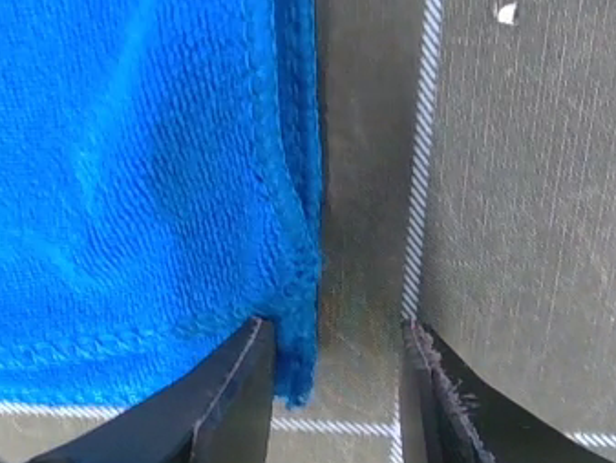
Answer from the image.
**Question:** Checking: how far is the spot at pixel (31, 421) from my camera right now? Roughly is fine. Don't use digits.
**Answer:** Seventeen centimetres

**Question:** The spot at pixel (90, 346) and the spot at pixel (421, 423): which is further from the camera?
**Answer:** The spot at pixel (90, 346)

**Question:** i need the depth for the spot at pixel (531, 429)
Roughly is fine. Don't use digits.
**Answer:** Nine centimetres

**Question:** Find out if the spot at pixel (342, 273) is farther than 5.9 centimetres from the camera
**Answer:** Yes

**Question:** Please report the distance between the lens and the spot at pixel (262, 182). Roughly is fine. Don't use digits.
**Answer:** Fourteen centimetres

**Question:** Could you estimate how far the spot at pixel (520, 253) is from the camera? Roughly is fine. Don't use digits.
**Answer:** Fourteen centimetres

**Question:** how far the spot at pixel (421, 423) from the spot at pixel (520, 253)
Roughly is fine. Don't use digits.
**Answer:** Five centimetres

